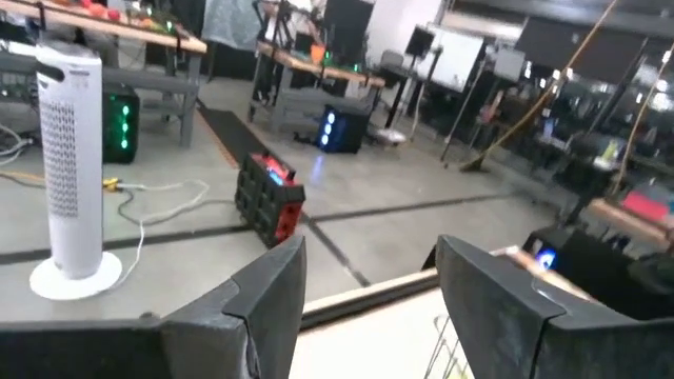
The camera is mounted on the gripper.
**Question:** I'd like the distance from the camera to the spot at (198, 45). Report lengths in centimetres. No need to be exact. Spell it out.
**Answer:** Two hundred thirty-seven centimetres.

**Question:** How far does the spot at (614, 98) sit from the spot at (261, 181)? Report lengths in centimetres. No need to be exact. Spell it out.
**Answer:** Four hundred fifty centimetres.

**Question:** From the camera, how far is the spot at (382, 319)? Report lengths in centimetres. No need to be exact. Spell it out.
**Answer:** Fifty-five centimetres.

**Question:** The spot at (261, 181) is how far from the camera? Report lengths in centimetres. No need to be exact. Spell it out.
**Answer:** One hundred ninety-nine centimetres.

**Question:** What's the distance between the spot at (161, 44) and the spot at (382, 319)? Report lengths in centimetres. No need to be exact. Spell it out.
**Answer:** Two hundred forty centimetres.

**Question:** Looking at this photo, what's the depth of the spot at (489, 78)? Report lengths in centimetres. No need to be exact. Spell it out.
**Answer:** Four hundred eighty-two centimetres.

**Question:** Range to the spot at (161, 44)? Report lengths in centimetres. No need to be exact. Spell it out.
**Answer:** Two hundred twenty-three centimetres.

